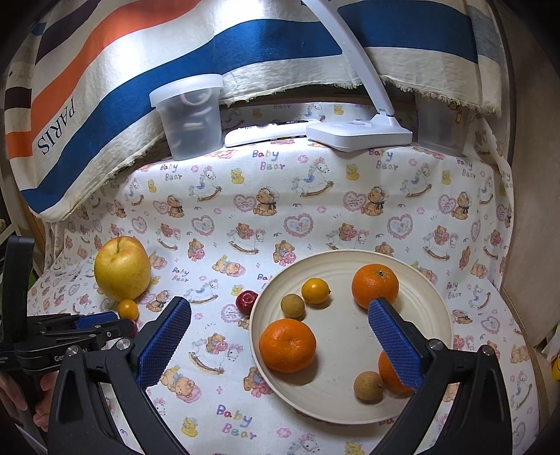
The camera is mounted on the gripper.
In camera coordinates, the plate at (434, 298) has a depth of 177 mm.
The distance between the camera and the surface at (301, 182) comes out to 237 mm.
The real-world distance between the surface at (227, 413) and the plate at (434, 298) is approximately 227 mm.
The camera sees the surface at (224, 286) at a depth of 260 mm.
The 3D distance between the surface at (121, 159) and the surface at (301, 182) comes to 257 mm.
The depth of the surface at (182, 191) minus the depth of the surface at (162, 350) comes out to 188 mm.
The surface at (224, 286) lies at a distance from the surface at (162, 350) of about 191 mm.
